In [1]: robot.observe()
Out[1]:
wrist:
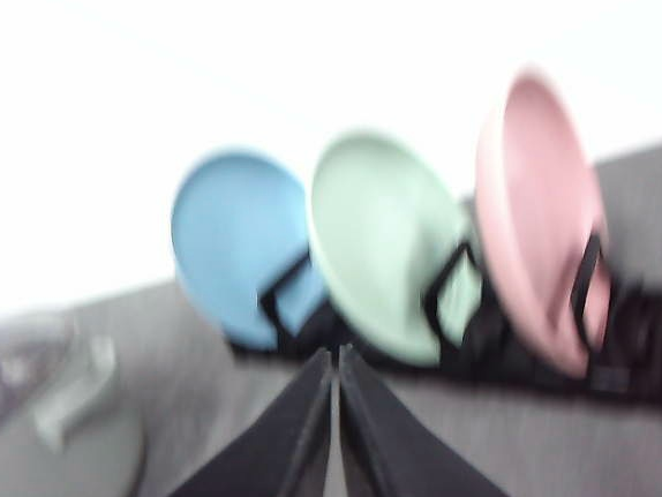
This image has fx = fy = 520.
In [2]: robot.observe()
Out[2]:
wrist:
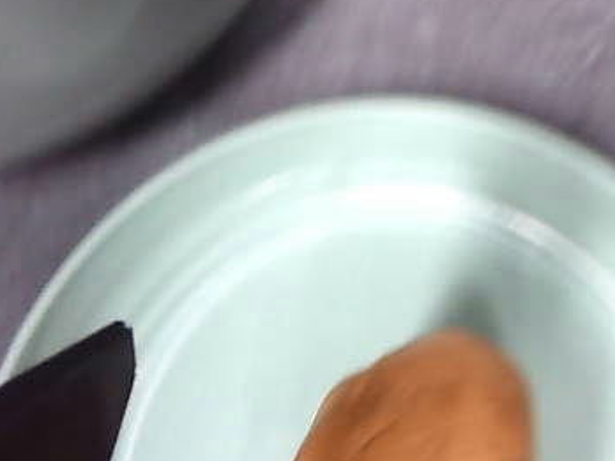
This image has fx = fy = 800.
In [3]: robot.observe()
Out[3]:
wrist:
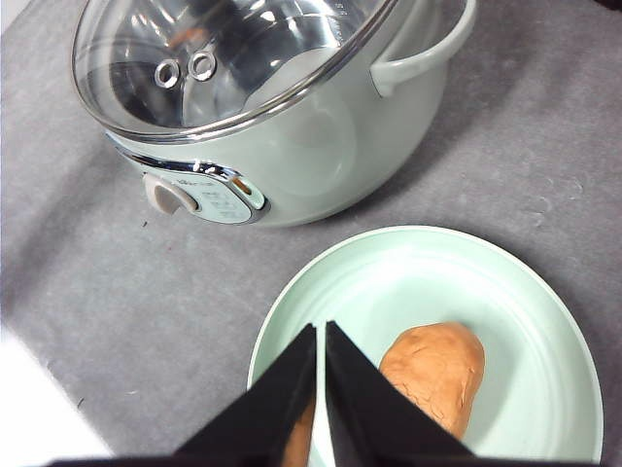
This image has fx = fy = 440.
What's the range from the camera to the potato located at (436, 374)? approximately 22.0 cm
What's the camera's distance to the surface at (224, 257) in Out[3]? approximately 36.6 cm
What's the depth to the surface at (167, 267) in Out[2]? approximately 23.0 cm
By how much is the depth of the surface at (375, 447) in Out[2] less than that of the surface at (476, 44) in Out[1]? 50.0 cm
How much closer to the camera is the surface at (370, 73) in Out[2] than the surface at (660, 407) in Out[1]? 8.3 cm
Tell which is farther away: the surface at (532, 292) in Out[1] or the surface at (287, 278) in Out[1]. the surface at (287, 278) in Out[1]
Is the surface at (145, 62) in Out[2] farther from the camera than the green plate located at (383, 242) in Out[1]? nope
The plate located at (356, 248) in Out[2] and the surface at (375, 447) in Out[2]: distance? approximately 7.4 cm
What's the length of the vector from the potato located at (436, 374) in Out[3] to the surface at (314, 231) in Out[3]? approximately 15.7 cm
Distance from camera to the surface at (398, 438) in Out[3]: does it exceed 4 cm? yep
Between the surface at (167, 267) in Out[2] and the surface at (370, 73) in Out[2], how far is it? approximately 8.2 cm
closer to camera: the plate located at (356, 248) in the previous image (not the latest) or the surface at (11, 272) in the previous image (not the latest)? the plate located at (356, 248) in the previous image (not the latest)
